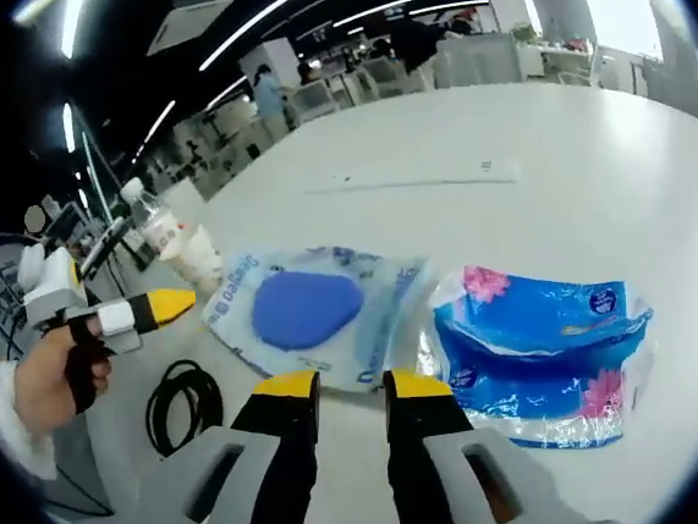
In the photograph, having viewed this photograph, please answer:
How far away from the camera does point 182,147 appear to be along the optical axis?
156.78 inches

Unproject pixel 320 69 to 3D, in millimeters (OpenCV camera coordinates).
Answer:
(-342, -2350, 2500)

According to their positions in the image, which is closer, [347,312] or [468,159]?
[347,312]

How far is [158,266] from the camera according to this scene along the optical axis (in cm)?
48.5

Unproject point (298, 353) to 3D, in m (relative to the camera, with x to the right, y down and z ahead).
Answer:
(-0.037, 0.068, 0.180)

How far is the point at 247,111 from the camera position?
4.171 meters

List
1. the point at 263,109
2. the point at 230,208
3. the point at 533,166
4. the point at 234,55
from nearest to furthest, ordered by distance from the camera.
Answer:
the point at 533,166 → the point at 230,208 → the point at 263,109 → the point at 234,55

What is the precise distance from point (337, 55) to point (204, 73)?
3011 mm

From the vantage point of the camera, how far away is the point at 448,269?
0.192 m

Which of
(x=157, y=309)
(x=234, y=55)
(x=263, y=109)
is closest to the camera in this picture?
(x=157, y=309)

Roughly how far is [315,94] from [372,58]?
2.466 feet

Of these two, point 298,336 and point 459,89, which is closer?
point 298,336

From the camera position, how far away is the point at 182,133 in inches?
152.25

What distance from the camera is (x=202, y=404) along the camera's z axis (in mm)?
170

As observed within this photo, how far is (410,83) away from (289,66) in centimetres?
350.8

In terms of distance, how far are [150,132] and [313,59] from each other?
11.462ft

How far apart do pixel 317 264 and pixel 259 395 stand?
172 mm

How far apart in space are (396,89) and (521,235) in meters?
2.636

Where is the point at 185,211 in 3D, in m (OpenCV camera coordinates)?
(-1.287, -0.385, 1.714)

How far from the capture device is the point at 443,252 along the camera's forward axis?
0.675 feet

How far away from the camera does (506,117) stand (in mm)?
351

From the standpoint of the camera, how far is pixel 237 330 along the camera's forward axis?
0.721 feet
